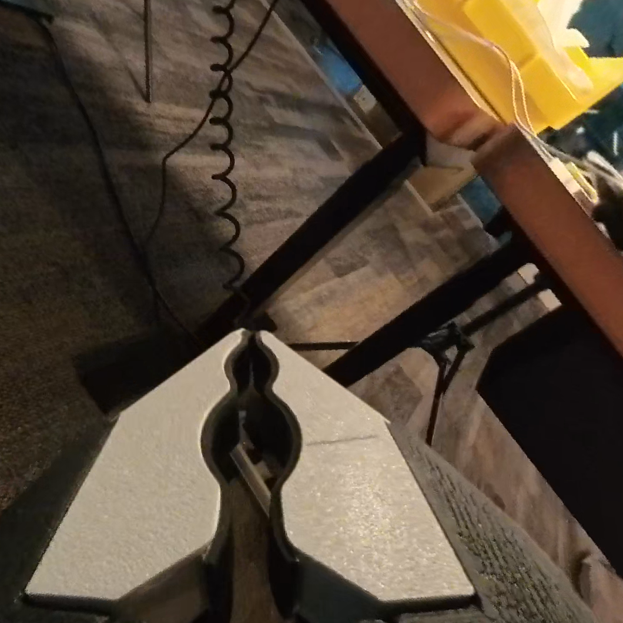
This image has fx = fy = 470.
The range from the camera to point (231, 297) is eighty-eight centimetres.
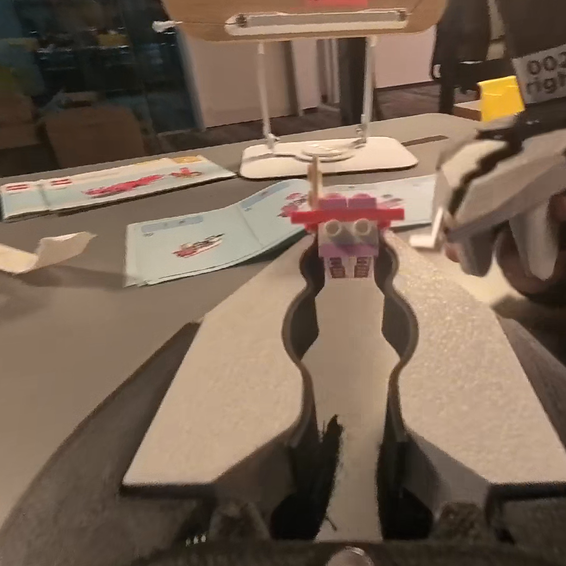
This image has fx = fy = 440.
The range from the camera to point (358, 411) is twenty-one centimetres.
